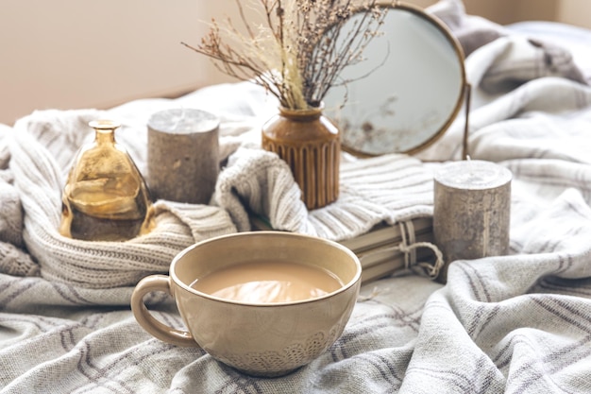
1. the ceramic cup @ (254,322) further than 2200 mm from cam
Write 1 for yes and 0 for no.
0
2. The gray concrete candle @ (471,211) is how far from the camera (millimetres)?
Estimated at 1119 mm.
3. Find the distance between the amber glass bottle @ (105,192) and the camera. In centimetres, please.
Estimated at 111.3 cm.
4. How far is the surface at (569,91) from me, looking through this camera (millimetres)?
It's about 1519 mm away.
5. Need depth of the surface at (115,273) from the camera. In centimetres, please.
It's 108.3 cm away.
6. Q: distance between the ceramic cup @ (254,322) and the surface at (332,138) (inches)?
About 11.7 in apart.
